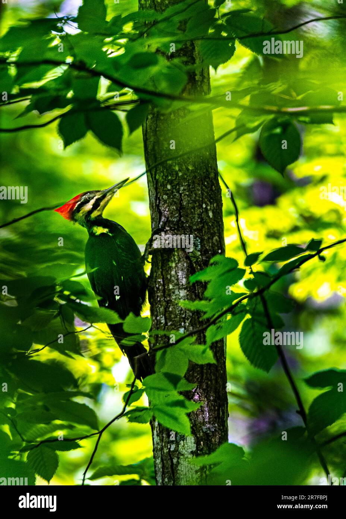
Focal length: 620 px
<question>Is the pileated woodpecker's width under 0.2 ft?
[A] Yes
[B] No</question>
<answer>B</answer>
